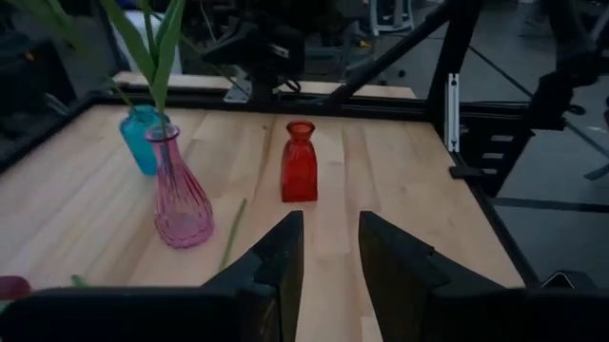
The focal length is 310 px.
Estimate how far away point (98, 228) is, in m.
0.393
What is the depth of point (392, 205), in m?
0.449
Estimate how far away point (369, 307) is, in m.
0.325
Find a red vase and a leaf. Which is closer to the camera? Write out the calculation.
Red vase: pixel (299, 161), depth ≈ 41.4 cm
Leaf: pixel (124, 25), depth ≈ 20.9 cm
Compare the depths: 20.9 < 41.4
Closer: leaf
